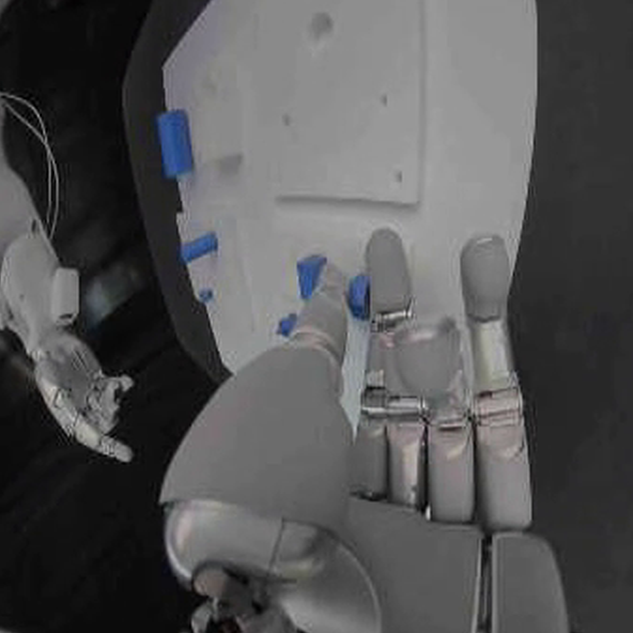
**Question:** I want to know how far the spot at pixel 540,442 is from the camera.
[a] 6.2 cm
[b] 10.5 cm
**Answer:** b

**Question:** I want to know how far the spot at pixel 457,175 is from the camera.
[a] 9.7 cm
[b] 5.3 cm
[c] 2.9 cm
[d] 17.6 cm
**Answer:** a

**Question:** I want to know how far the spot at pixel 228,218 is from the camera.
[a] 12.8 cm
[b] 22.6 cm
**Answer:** b

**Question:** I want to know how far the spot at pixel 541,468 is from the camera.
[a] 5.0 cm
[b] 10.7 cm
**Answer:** b

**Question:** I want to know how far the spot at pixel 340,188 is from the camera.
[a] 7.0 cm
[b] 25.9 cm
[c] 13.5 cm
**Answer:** c

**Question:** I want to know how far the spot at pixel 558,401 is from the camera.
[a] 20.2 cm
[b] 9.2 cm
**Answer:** b

